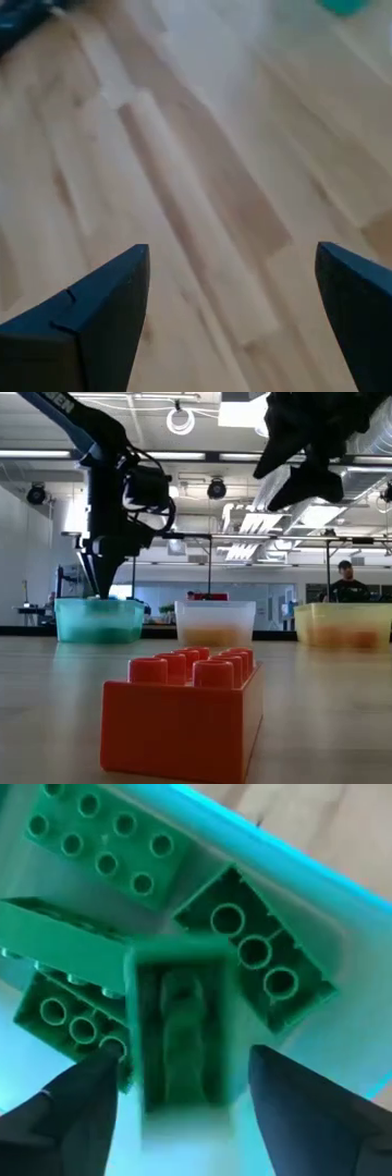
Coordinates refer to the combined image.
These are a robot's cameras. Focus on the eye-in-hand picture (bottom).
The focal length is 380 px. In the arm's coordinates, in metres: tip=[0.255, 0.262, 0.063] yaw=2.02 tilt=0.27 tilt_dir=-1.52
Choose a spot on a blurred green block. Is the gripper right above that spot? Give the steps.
Blurred green block: pixel (181, 1047)
Going straight down, the gripper lands at: (194, 1055)
Gap right in the image ~ -0.004 m
Gap up in the image ~ 0.002 m
Image right, in the arm's axes = (cos(yaw), sin(yaw)) = (cos(2.02), sin(2.02)) = (-0.434, 0.901)
Image up, in the arm's axes = (-sin(yaw), cos(yaw)) = (-0.901, -0.434)
Move = gap right * image right + gap up * image up = -0.004 * (-0.434, 0.901) + 0.002 * (-0.901, -0.434) = (0.000, -0.004) m
New position = tip + move = (0.255, 0.262) + (0.000, -0.004) = (0.255, 0.258) m
Distance to move = sqrt(0.000**2 + (-0.004)**2) = 0.004 m
Lined up (within 0.02 m)? 0.004 < 0.02, so yes
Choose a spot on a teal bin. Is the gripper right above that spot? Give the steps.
Teal bin: pixel (388, 970)
Going straight down, the gripper lands at: (194, 1055)
Gap right in the image ~ 0.071 m
Gap up in the image ~ 0.017 m
Image right, in the arm's axes = (cos(yaw), sin(yaw)) = (cos(2.02), sin(2.02)) = (-0.434, 0.901)
Image up, in the arm's axes = (-sin(yaw), cos(yaw)) = (-0.901, -0.434)
Move = gap right * image right + gap up * image up = 0.071 * (-0.434, 0.901) + 0.017 * (-0.901, -0.434) = (-0.046, 0.057) m
New position = tip + move = (0.255, 0.262) + (-0.046, 0.057) = (0.209, 0.319) m
Distance to move = sqrt((-0.046)**2 + 0.057**2) = 0.073 m
Lined up (within 0.02 m)? 0.073 >= 0.02, so no
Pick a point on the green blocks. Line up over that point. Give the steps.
Green blocks: pixel (106, 842)
Going straight down, the gripper lands at: (194, 1055)
Gap right in the image ~ -0.043 m
Gap up in the image ~ 0.068 m
Image right, in the arm's axes = (cos(yaw), sin(yaw)) = (cos(2.02), sin(2.02)) = (-0.434, 0.901)
Image up, in the arm's axes = (-sin(yaw), cos(yaw)) = (-0.901, -0.434)
Move = gap right * image right + gap up * image up = -0.043 * (-0.434, 0.901) + 0.068 * (-0.901, -0.434) = (-0.043, -0.068) m
New position = tip + move = (0.255, 0.262) + (-0.043, -0.068) = (0.212, 0.194) m
Distance to move = sqrt((-0.043)**2 + (-0.068)**2) = 0.080 m
Lined up to begin with (within 0.02 m)? 0.080 >= 0.02, so no
